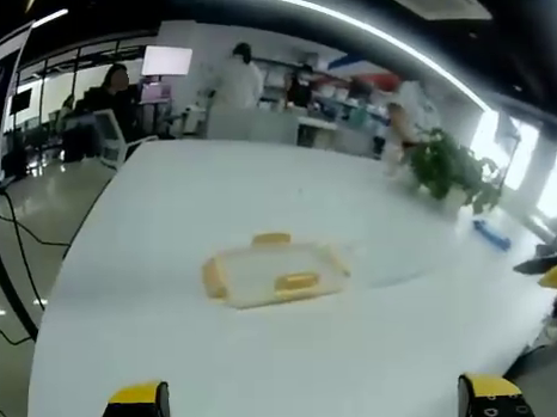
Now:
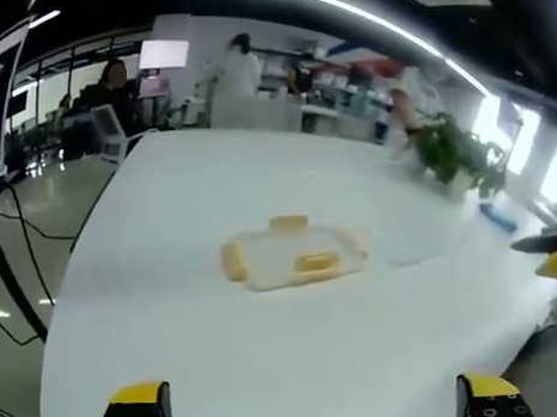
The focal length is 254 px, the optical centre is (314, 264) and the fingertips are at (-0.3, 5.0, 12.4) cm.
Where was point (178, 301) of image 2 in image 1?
[160, 315]
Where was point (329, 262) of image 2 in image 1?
[310, 281]
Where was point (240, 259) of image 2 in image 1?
[221, 277]
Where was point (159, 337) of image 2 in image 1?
[141, 349]
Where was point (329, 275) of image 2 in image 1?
[311, 294]
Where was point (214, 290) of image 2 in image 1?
[195, 306]
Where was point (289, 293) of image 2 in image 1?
[272, 311]
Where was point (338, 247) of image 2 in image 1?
[319, 267]
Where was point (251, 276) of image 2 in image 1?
[231, 294]
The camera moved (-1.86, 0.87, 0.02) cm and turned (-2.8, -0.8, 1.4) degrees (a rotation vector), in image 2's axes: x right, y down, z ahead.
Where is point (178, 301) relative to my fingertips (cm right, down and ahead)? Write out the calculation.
Same point in image 1: (160, 315)
Lens distortion: too large to triangulate
Depth ≈ 24.7 cm
Right of the camera ≈ -14.8 cm
Down from the camera ≈ 4.1 cm
From the fingertips = (right, down, depth) − fingertips = (-14.8, 4.1, 24.7) − (-0.3, 5.0, 12.4) = (-14.5, -0.9, 12.3) cm
Between the fingers? no
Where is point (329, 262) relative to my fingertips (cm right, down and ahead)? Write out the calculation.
Same point in image 1: (310, 281)
Lens distortion: small
Without the rotation = (310, 281) rotated by (2.8, 0.8, -1.4) degrees = (314, 269)
Disparity in x = 314 − 329 = -15 px
Pixels from centre = 314 − 314 = 0 px
Depth = (focal length × move right − pixels from centre × move ahead) / disparity = (254 × (-1.86) − 0 × 0.02) / (-15) = (-472.44 − 0) / (-15) = -472.44 / (-15) = 31.5 cm
Right of the camera = (x − centre x) × depth / focal length = (329 − 314) × 31.5 / 254 = 1.9 cm
Down from the camera = (y − centre y) × depth / focal length = (262 − 264) × 31.5 / 254 = -0.2 cm
From the fingertips = (right, down, depth) − fingertips = (1.9, -0.2, 31.5) − (-0.3, 5.0, 12.4) = (2.2, -5.2, 19.1) cm
Between the fingers? no
